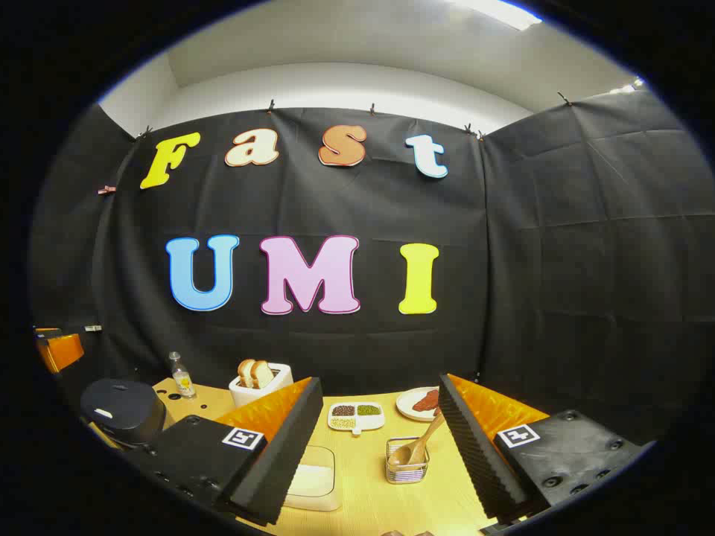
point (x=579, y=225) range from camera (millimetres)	583
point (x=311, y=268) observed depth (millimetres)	879
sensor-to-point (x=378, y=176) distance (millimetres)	981
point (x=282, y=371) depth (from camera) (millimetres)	623
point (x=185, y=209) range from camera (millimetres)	784
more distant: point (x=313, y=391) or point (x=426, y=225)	point (x=426, y=225)
